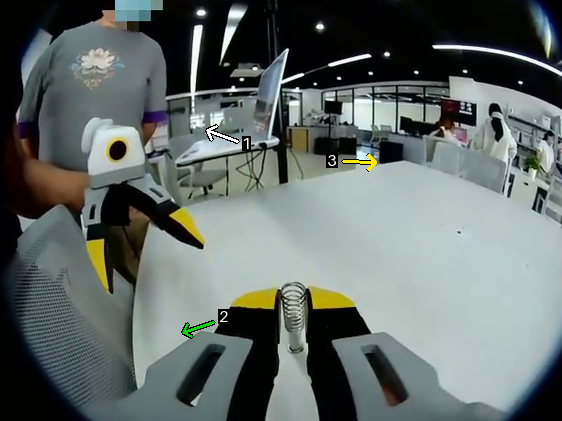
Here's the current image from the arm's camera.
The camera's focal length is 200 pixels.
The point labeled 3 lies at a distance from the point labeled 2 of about 178.6 inches.
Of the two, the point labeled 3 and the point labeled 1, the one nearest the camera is the point labeled 3.
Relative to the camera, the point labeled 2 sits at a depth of 6.8 inches.
